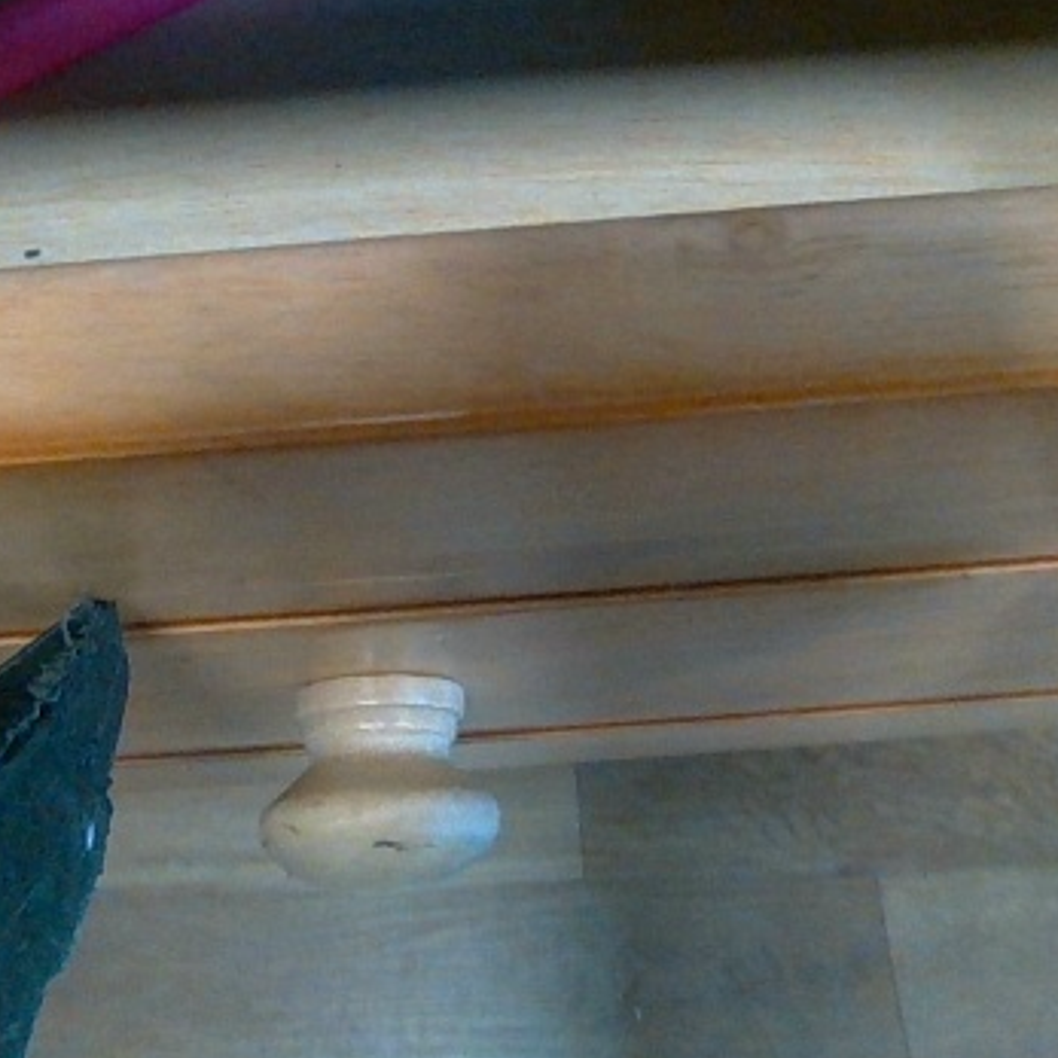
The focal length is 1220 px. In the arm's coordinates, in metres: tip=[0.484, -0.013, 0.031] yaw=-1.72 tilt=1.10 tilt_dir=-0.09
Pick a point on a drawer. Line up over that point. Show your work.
Drawer: at (498, 339)
Going straight down, the gripper lands at: (594, 622)
Offset right in the picture ≈ -0.004 m
Offset up in the picture ≈ 0.005 m
Picture right, in the arm's axes = (cos(yaw), sin(yaw)) = (cos(-1.72), sin(-1.72)) = (-0.149, -0.989)
Picture up, in the arm's axes = (-sin(yaw), cos(yaw)) = (0.989, -0.149)
Move = offset right × picture right + offset up × picture up = -0.004 × (-0.149, -0.989) + 0.005 × (0.989, -0.149) = (0.006, 0.003) m
New position = tip + move = (0.484, -0.013) + (0.006, 0.003) = (0.490, -0.010) m
Length of the move = √(0.006² + 0.003²) = 0.007 m
Lined up before moving (within 0.02 m)? 0.007 < 0.02, so yes
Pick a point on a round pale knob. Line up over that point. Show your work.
Round pale knob: at (382, 775)
Going straight down, the gripper lands at: (594, 622)
Offset right in the picture ≈ -0.020 m
Offset up in the picture ≈ -0.008 m
Picture right, in the arm's axes = (cos(yaw), sin(yaw)) = (cos(-1.72), sin(-1.72)) = (-0.149, -0.989)
Picture up, in the arm's axes = (-sin(yaw), cos(yaw)) = (0.989, -0.149)
Move = offset right × picture right + offset up × picture up = -0.020 × (-0.149, -0.989) + (-0.008) × (0.989, -0.149) = (-0.005, 0.021) m
New position = tip + move = (0.484, -0.013) + (-0.005, 0.021) = (0.479, 0.008) m
Length of the move = √((-0.005)² + 0.021²) = 0.022 m
Lined up before moving (within 0.02 m)? 0.022 ≥ 0.02, so no
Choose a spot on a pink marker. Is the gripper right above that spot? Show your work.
Pink marker: at (25, 41)
Going straight down, the gripper lands at: (594, 622)
Offset right in the picture ≈ -0.093 m
Offset up in the picture ≈ 0.118 m
Picture right, in the arm's axes = (cos(yaw), sin(yaw)) = (cos(-1.72), sin(-1.72)) = (-0.149, -0.989)
Picture up, in the arm's axes = (-sin(yaw), cos(yaw)) = (0.989, -0.149)
Move = offset right × picture right + offset up × picture up = -0.093 × (-0.149, -0.989) + 0.118 × (0.989, -0.149) = (0.131, 0.074) m
New position = tip + move = (0.484, -0.013) + (0.131, 0.074) = (0.615, 0.061) m
Length of the move = √(0.131² + 0.074²) = 0.150 m
Lined up (within 0.02 m)? 0.150 ≥ 0.02, so no
